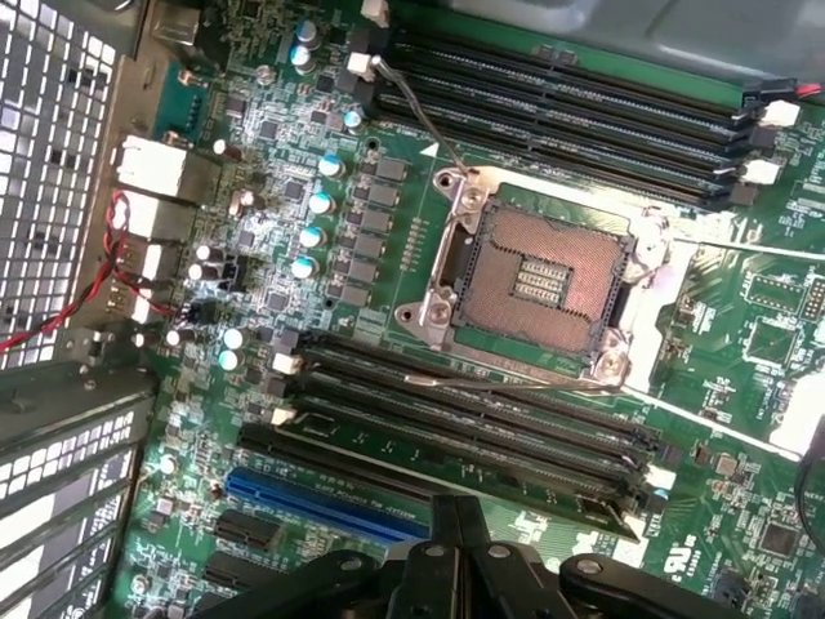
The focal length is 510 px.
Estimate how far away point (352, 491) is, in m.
0.218
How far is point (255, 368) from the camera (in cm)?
21.7
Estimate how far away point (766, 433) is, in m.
0.199
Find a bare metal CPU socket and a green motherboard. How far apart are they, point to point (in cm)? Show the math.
Bare metal CPU socket: pixel (543, 280), depth ≈ 20.2 cm
Green motherboard: pixel (737, 364), depth ≈ 19.8 cm
Difference in the image plane ≈ 8.3 cm
Depth difference = 20.2 - 19.8 = 0.4 cm
Straight-line distance = √(difference in the image plane² + depth difference²) = √(8.3² + 0.4²) = 8.3 cm
